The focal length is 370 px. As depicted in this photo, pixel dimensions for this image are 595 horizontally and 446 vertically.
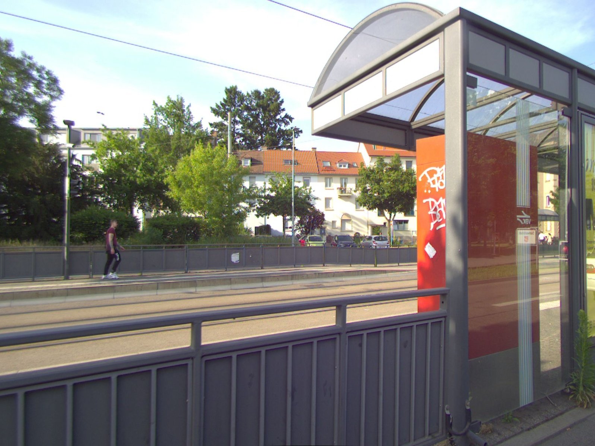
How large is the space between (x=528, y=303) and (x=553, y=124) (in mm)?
4318

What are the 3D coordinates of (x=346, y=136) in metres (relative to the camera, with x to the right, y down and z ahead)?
(0.53, -0.91, 3.98)

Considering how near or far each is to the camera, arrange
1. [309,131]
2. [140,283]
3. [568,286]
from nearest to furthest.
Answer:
[568,286]
[309,131]
[140,283]

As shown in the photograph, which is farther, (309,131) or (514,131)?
(309,131)

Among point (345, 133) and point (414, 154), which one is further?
point (345, 133)

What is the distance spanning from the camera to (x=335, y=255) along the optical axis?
16.1 meters

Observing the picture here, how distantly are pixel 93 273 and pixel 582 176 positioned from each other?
1297 centimetres

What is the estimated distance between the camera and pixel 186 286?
10.2 meters

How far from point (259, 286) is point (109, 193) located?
20.9 metres

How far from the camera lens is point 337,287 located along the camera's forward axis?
414 inches

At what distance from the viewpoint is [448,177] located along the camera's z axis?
2.25 metres

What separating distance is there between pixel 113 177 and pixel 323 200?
3150 centimetres

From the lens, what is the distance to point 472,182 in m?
2.52

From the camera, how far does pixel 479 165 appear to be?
257 centimetres

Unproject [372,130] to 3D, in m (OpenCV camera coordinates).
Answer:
(0.87, -1.03, 4.22)

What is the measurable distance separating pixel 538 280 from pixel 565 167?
901 millimetres

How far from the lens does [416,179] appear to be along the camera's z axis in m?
2.81

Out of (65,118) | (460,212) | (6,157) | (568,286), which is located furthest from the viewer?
(6,157)

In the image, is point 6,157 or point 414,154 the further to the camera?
point 6,157

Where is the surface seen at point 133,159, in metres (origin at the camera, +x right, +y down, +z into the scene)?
(-12.30, -4.60, 28.08)

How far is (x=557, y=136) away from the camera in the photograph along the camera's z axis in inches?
113

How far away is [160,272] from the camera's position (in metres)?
12.1

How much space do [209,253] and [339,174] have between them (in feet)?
141
